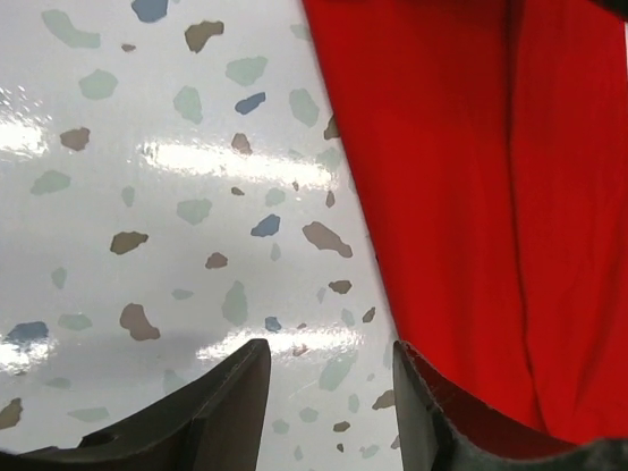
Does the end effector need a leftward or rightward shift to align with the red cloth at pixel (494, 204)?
right
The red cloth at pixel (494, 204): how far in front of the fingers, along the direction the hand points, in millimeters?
137
